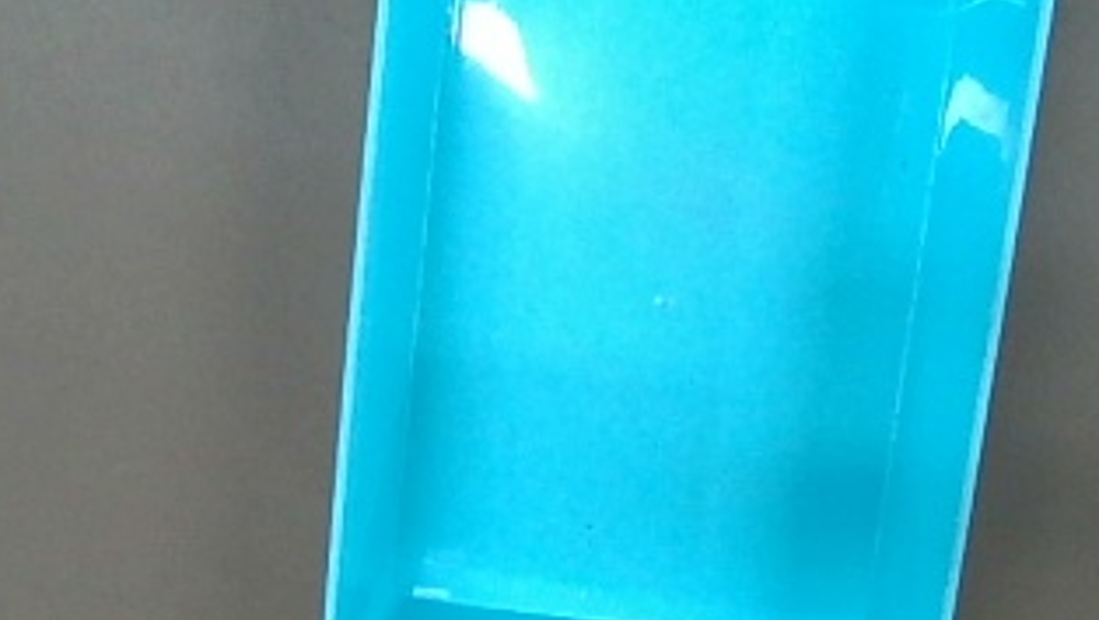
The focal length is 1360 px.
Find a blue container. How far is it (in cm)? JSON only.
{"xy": [694, 145], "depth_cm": 59.7}
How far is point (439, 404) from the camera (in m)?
0.618
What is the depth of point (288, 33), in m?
0.595
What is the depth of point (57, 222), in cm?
61.1
